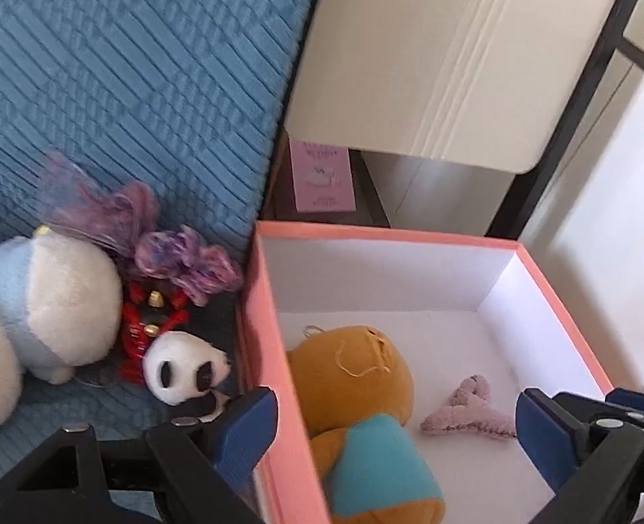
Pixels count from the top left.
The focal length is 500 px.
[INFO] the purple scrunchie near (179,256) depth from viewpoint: 39.9 cm
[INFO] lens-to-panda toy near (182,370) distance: 35.5 cm
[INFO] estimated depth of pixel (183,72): 35.5 cm
